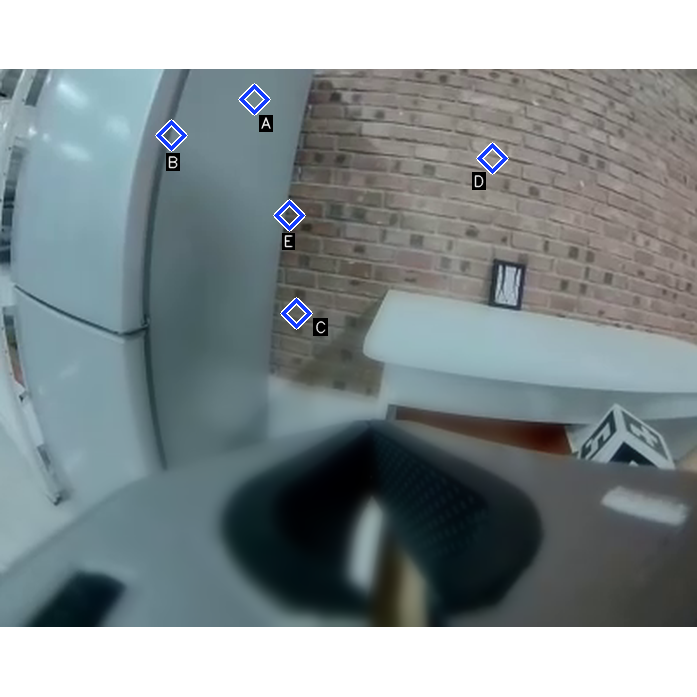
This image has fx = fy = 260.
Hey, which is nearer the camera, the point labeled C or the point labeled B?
the point labeled B
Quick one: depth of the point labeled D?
62.5 cm
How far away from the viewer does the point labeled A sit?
39.1 cm
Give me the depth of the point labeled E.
79.4 cm
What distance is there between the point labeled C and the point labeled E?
33.7 cm
